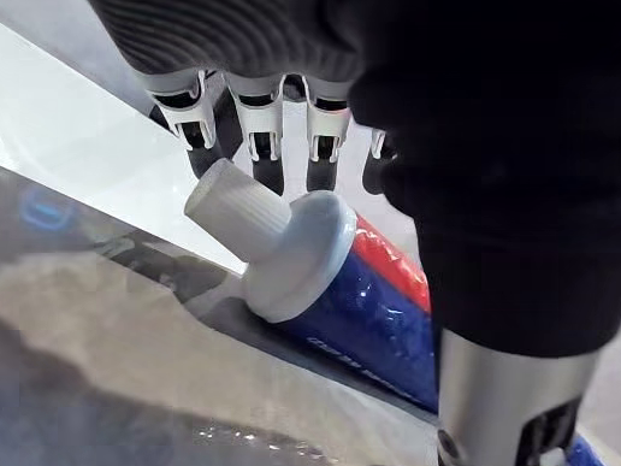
### which is nearer, the spot at column 74, row 351 or the spot at column 201, row 142
(A) the spot at column 201, row 142 (B) the spot at column 74, row 351
B

### If I'm looking through this camera, how far away is the spot at column 207, row 123?
(A) 8.3 centimetres (B) 17.3 centimetres
B

### For this image, determine the depth of the spot at column 40, row 141.
(A) 30.4 centimetres (B) 59.7 centimetres
A

### What's the distance from my viewpoint to the spot at column 397, row 131?
(A) 1.7 centimetres (B) 2.4 centimetres (C) 3.4 centimetres (D) 4.9 centimetres
D

### Compute the depth of the spot at column 349, row 213 in camera coordinates.
(A) 11.6 centimetres (B) 42.7 centimetres (C) 22.3 centimetres (D) 81.8 centimetres
A

